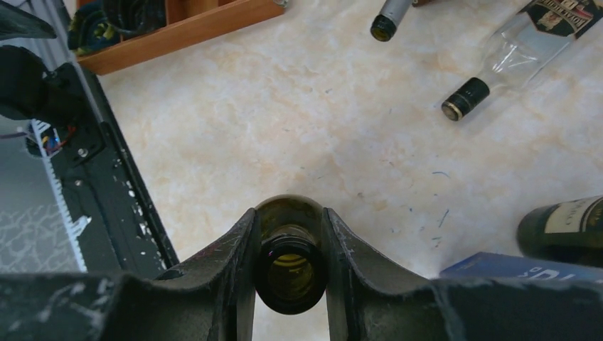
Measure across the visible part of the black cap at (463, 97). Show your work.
Real size ≈ 2.7 cm
Opposite edges: (458, 90), (473, 108)
Size in the image = √((473 − 458)² + (108 − 90)²) = 23 px
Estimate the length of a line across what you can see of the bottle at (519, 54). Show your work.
Real size ≈ 6.3 cm
Opposite edges: (498, 30), (536, 73)
Size in the image = √((536 − 498)² + (73 − 30)²) = 57 px
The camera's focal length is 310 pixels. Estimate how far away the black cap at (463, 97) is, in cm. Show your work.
Distance = focal length × real size / size in the image = 310 × 2.7 / 23 = 36.4 cm
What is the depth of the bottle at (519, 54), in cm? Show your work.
Distance = focal length × real size / size in the image = 310 × 6.3 / 57 = 34.3 cm
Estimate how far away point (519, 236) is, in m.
0.341
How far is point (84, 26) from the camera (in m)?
0.499
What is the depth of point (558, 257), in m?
0.274
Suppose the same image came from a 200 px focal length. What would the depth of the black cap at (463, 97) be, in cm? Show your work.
Distance = focal length × real size / size in the image = 200 × 2.7 / 23 = 23.5 cm
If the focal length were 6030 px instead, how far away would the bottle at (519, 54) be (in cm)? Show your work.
Distance = focal length × real size / size in the image = 6030 × 6.3 / 57 = 666.5 cm
